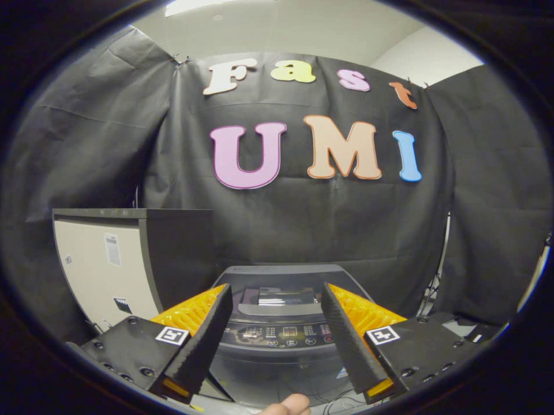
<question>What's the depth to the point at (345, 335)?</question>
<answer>0.076 meters</answer>
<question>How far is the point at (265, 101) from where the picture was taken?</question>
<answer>0.667 meters</answer>
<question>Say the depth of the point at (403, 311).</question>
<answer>0.640 meters</answer>
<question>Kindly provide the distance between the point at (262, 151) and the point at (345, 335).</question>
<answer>0.665 meters</answer>
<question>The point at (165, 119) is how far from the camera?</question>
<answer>0.683 meters</answer>
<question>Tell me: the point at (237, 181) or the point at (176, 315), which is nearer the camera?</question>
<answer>the point at (176, 315)</answer>
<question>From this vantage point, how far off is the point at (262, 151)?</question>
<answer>0.655 meters</answer>
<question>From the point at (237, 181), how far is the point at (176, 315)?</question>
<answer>0.608 meters</answer>
